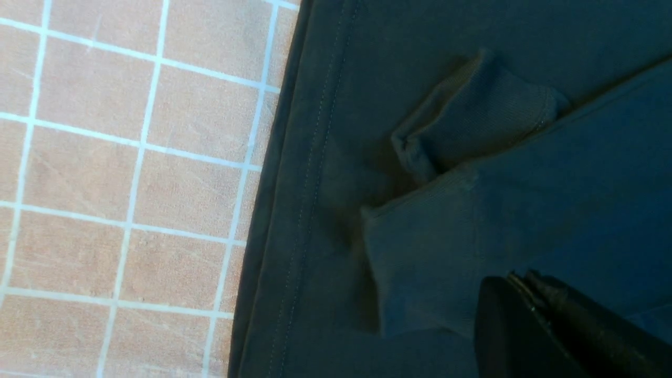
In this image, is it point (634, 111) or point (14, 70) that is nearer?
point (14, 70)

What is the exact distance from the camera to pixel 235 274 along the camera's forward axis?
0.239 m

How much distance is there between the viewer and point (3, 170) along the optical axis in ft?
0.684

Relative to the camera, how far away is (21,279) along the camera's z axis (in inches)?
8.58

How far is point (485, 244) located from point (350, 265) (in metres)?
0.071

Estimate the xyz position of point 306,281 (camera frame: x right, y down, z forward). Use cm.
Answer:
(-1.6, 4.5, 24.4)

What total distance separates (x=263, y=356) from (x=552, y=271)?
0.162m

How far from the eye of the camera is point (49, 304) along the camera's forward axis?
222 mm

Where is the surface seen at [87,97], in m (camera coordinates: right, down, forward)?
(-0.110, -0.043, 0.210)

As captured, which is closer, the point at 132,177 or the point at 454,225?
the point at 132,177

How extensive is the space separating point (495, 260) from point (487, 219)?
0.023 meters

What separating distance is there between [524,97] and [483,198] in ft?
0.188

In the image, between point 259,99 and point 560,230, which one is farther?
point 560,230

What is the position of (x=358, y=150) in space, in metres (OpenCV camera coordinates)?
(0.010, -0.022, 0.238)

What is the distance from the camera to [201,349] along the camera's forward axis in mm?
242

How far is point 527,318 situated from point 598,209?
0.633 feet

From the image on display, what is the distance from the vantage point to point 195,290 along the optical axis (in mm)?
236

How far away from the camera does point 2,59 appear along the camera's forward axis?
0.200m

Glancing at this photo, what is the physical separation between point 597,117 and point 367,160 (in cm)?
12.5

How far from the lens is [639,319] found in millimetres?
274

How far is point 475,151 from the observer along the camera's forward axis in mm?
250
